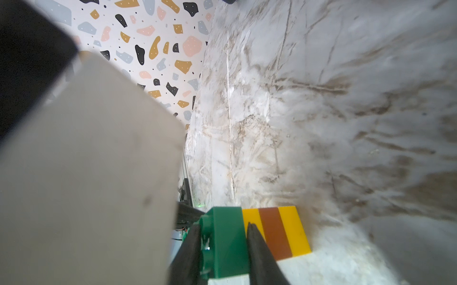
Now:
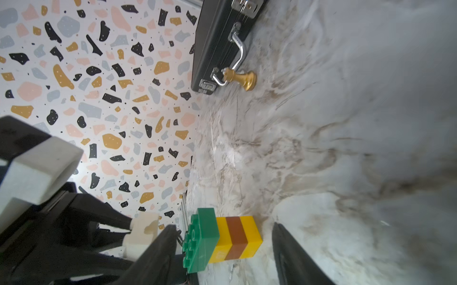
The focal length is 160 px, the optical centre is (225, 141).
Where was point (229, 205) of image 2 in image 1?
[250, 173]
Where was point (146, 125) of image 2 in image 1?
[137, 46]
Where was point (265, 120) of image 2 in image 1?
[377, 40]
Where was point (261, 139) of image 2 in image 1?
[351, 82]
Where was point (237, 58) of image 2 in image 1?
out of view
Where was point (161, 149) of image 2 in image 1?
[156, 82]
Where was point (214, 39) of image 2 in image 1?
out of view
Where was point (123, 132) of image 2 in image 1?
[107, 52]
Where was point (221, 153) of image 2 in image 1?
[242, 97]
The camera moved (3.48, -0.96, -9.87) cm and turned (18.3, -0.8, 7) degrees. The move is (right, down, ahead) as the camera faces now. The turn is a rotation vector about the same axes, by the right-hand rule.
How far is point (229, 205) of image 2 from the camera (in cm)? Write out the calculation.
Match in image 1: (250, 173)
Lens distortion: small
Corrected for the turn = (250, 173) rotated by (-18.3, 0.8, -7) degrees = (263, 228)
Parallax in x = 263 - 229 = 34 px
Pixels from centre = 263 - 225 = 38 px
Depth = (focal length * move right - pixels from centre * move ahead) / parallax = (160 * 3.48 - 38 * (-9.87)) / 34 = (556.8 - (-375.06)) / 34 = 931.86 / 34 = 27.4 cm
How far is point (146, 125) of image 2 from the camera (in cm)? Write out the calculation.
Match in image 1: (137, 46)
Lens distortion: small, but non-square pixels can throw off triangulation
Estimated depth ≈ 63.8 cm
